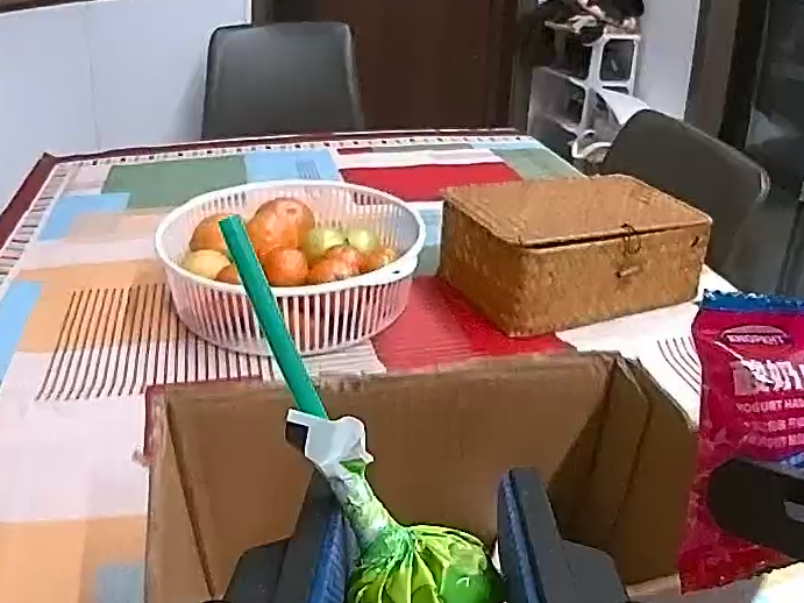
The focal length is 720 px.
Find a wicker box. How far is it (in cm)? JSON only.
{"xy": [546, 254], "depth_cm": 61.9}
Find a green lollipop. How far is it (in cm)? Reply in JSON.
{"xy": [422, 590], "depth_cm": 10.5}
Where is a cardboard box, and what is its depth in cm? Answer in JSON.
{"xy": [610, 448], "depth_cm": 37.1}
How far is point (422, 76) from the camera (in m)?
2.522
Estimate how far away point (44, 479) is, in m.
0.448
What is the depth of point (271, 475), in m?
0.339
